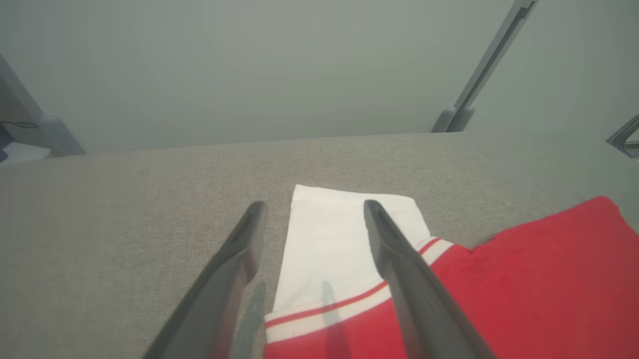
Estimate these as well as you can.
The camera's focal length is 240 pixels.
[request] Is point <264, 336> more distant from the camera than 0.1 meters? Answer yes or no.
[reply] yes
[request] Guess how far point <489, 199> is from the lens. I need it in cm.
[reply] 27.7 centimeters
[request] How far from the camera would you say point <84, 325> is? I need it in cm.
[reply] 14.3 centimeters
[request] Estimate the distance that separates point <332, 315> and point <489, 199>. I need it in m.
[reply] 0.231 meters
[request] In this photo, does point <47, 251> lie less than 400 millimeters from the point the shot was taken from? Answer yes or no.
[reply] yes
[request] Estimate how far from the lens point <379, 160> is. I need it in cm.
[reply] 29.5 centimeters
